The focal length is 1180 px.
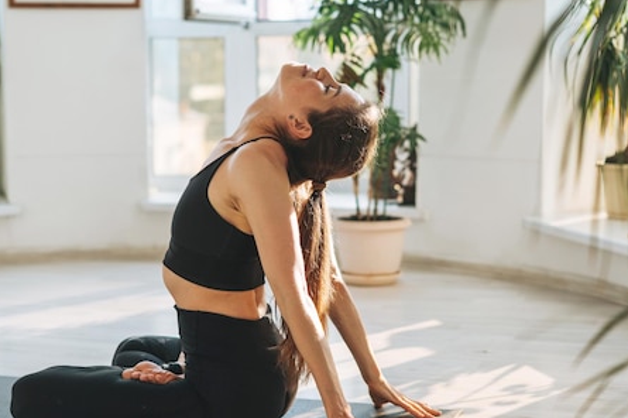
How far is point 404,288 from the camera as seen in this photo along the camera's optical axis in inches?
196

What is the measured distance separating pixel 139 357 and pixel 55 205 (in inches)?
119

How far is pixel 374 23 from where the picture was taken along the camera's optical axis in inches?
192

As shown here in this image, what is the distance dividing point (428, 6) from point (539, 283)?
4.24 ft

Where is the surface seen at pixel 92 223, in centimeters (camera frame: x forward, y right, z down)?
(588, -111, 7)

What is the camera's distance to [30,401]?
2607 millimetres

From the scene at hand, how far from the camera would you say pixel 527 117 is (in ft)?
17.0

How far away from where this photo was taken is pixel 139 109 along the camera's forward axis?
231 inches

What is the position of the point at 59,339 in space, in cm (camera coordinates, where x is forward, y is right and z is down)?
(398, -87, 45)

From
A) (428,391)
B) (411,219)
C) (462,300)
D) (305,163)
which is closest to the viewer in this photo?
(305,163)

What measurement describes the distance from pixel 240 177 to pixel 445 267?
10.1 ft

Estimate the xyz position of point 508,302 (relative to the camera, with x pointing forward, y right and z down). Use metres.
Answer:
(4.68, 0.77, 0.37)

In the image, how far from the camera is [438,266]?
5544 millimetres

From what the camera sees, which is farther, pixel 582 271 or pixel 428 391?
pixel 582 271

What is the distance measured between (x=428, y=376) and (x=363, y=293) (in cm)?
140

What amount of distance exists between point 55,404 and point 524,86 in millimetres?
1961

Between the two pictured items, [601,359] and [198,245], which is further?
[601,359]

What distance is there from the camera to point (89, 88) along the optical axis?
5787 millimetres

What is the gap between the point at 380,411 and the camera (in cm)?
306

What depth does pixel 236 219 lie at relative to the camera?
105 inches

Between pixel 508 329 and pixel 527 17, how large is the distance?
162 cm

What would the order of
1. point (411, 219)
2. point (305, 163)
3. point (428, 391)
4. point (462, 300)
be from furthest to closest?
point (411, 219) → point (462, 300) → point (428, 391) → point (305, 163)

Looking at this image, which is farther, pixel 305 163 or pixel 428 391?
pixel 428 391
